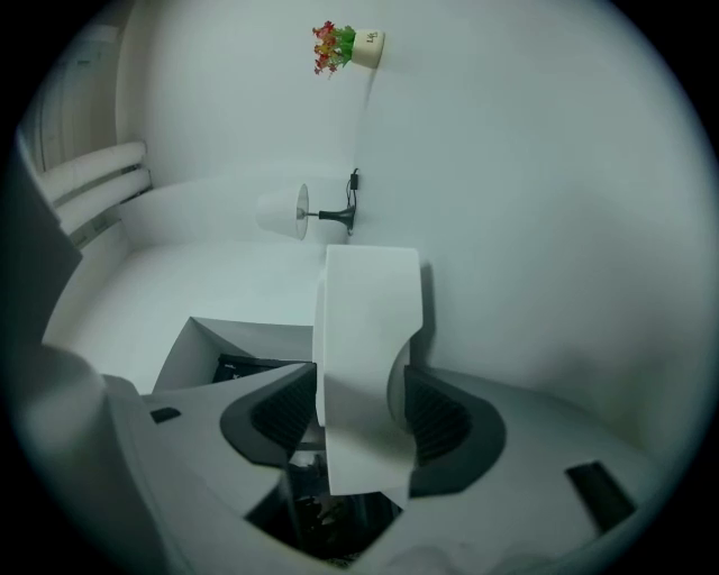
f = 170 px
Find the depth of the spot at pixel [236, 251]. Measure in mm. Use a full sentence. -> The range from the camera to the spot at pixel [236, 251] is 817 millimeters.
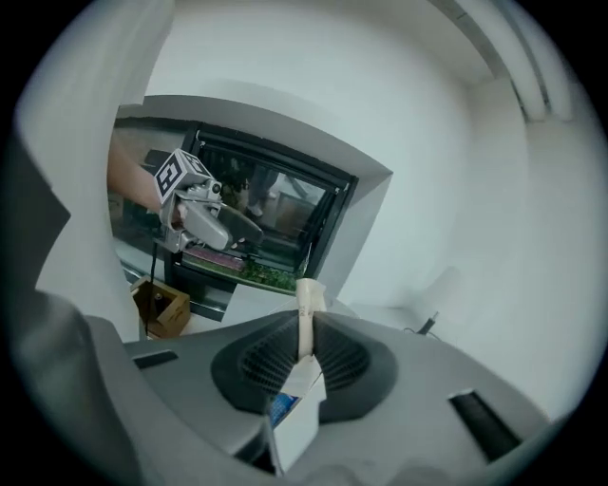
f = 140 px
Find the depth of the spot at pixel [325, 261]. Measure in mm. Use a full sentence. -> The range from the camera to the spot at pixel [325, 261] is 861 millimeters.
